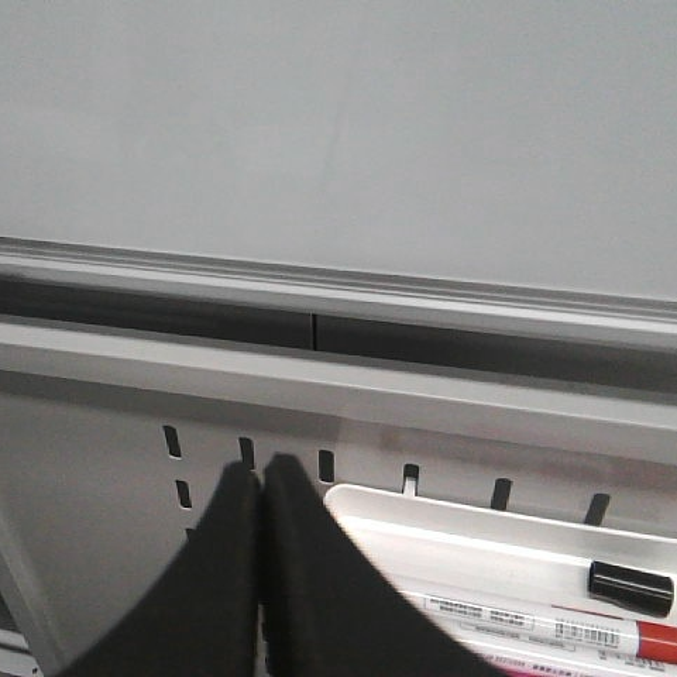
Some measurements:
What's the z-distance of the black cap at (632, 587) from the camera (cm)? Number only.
30.1
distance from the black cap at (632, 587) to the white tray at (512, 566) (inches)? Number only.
1.9
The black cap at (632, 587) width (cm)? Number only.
1.7
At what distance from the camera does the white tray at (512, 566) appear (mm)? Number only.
320
